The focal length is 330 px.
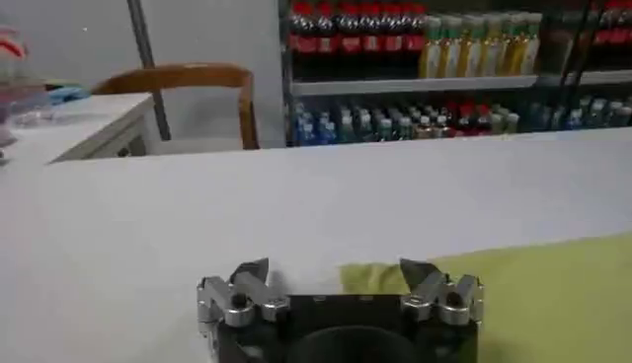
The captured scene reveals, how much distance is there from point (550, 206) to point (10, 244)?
466 millimetres

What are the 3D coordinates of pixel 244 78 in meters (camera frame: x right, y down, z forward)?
(-0.276, -0.407, 1.235)

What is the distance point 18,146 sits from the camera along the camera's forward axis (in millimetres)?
462

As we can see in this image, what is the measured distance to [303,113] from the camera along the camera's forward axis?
129.9 centimetres

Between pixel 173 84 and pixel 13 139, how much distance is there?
89.2 centimetres

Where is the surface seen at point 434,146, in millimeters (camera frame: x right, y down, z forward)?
(154, -51, 425)

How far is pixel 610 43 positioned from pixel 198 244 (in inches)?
62.11

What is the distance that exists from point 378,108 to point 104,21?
1.287m

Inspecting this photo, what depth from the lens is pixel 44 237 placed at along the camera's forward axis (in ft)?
0.890

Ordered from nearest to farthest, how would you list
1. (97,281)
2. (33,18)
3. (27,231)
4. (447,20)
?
(97,281) < (27,231) < (447,20) < (33,18)

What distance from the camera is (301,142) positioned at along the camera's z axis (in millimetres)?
1200

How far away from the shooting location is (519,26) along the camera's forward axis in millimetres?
1110

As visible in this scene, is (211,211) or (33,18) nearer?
(211,211)

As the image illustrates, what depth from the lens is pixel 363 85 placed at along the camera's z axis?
1095 mm

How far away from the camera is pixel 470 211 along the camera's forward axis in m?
0.290

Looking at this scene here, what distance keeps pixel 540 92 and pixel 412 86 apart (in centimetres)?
49.4

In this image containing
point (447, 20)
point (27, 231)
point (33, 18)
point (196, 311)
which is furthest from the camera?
point (33, 18)

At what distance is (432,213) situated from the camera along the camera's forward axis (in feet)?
0.952

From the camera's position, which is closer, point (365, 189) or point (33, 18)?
point (365, 189)

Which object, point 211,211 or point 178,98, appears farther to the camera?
point 178,98

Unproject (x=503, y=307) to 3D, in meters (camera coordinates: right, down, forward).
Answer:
(0.113, 0.074, 0.196)

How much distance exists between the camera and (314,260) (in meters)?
0.239

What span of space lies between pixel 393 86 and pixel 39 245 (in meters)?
1.047
